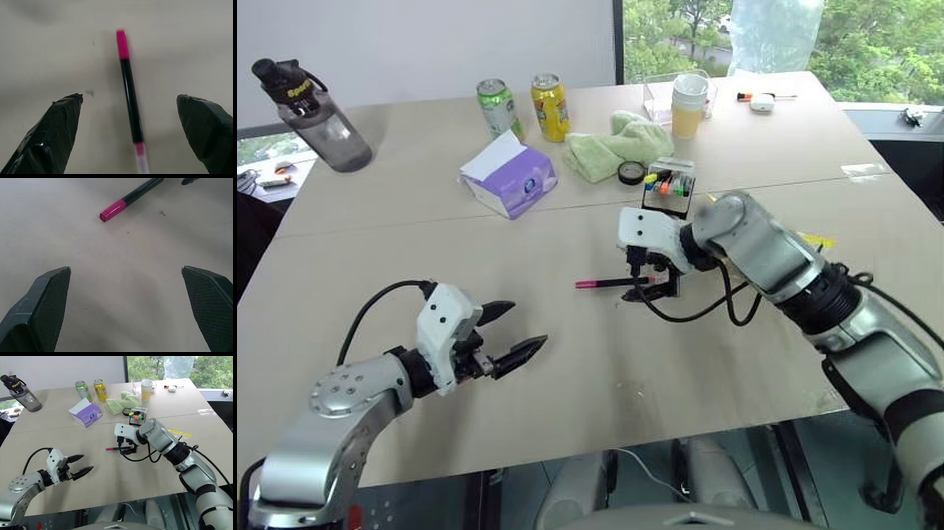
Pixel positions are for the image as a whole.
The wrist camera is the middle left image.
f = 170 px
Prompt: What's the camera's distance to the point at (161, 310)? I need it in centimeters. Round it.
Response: 13

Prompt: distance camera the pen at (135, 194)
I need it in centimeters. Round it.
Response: 19

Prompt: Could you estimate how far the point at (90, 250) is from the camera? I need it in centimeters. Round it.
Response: 15

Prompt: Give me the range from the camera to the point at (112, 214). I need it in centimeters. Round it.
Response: 17

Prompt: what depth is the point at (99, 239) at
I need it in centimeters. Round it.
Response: 16

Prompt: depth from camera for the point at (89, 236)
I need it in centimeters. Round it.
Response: 16

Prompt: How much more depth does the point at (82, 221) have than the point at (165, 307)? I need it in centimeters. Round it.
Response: 4

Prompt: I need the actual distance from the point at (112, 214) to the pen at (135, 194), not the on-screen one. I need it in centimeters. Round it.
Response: 4

